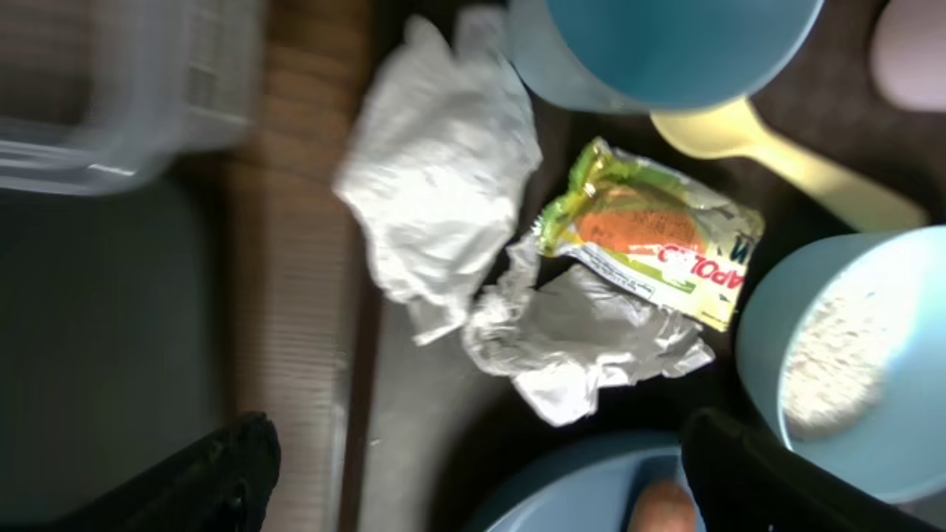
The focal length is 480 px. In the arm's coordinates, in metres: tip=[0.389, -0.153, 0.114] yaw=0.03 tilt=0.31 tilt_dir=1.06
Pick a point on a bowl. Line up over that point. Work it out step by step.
Bowl: at (884, 455)
Where the gripper would land: (435, 313)
Offset right in the picture ≈ 0.208 m
Offset up in the picture ≈ -0.074 m
Picture right, in the arm's axes = (cos(yaw), sin(yaw)) = (cos(0.03), sin(0.03)) = (1.000, 0.030)
Picture up, in the arm's axes = (-sin(yaw), cos(yaw)) = (-0.030, 1.000)
Move = offset right * picture right + offset up * picture up = 0.208 * (1.000, 0.030) + (-0.074) * (-0.030, 1.000) = (0.210, -0.068) m
Target = tip + move = (0.389, -0.153) + (0.210, -0.068) = (0.599, -0.221) m
Length of the move = sqrt(0.210^2 + (-0.068)^2) = 0.221 m
Lined up already (within 0.02 m)? 0.221 >= 0.02, so no
